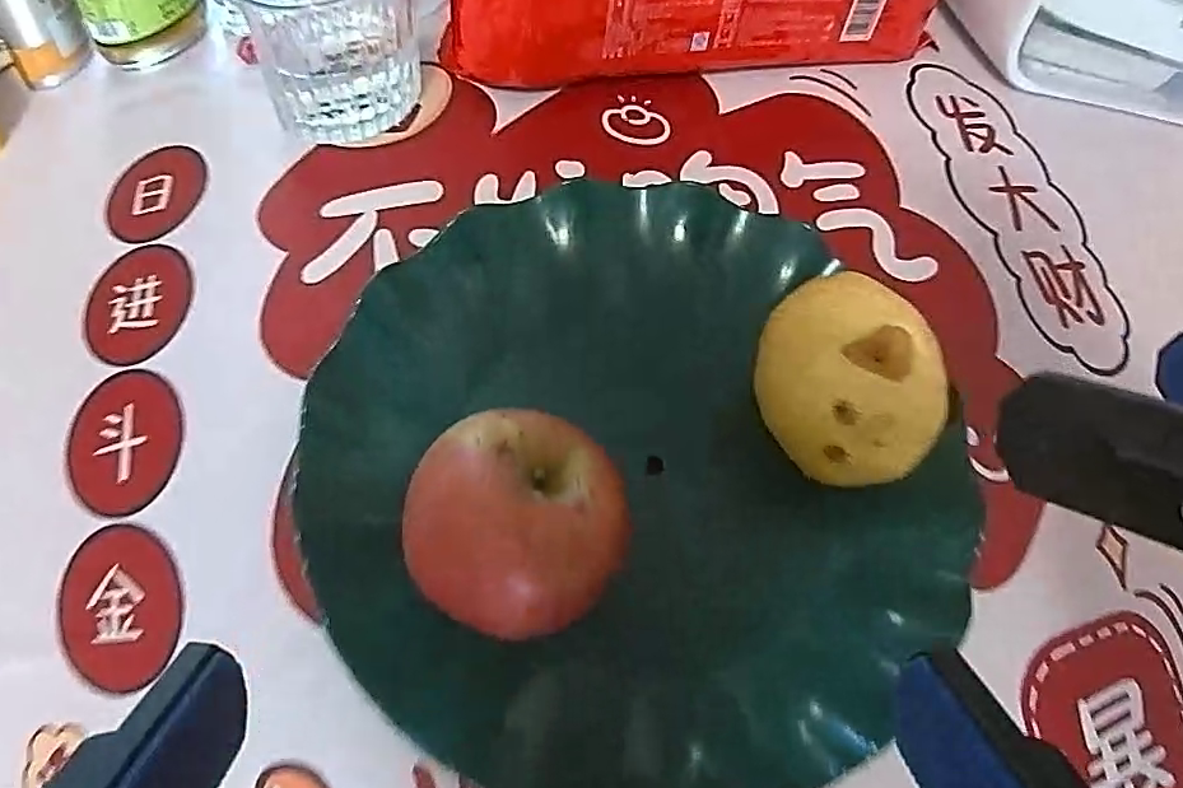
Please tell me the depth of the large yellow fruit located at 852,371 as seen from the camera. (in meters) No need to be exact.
0.24
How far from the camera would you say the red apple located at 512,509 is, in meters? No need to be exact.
0.21
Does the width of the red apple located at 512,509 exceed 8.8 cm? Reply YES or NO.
NO
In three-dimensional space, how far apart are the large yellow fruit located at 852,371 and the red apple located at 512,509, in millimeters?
116
